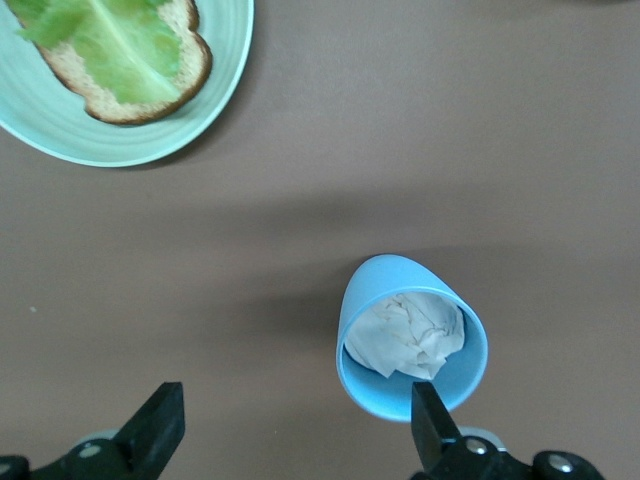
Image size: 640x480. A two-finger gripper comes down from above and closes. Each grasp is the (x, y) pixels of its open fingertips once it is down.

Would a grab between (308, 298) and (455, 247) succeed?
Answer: No

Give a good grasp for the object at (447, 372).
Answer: [[343, 350], [443, 264]]

